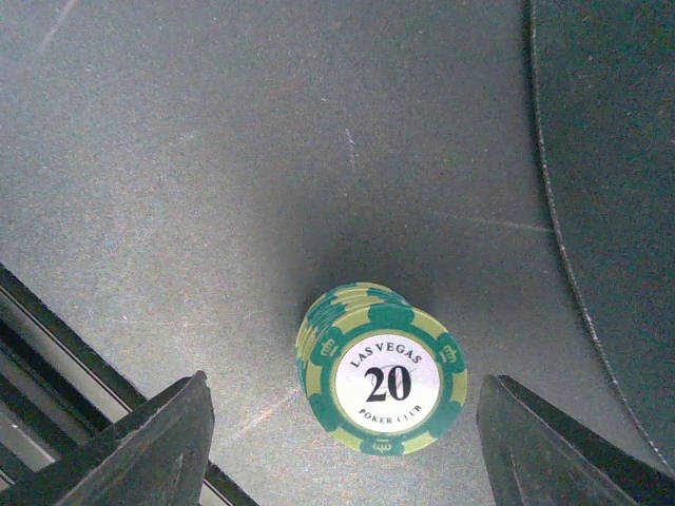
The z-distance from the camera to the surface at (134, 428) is 6.6 centimeters.
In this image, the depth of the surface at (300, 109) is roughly 12.3 centimeters.
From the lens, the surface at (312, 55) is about 12.1 centimeters away.
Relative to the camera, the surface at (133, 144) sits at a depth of 12.6 centimeters.
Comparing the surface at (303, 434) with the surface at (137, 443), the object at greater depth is the surface at (303, 434).
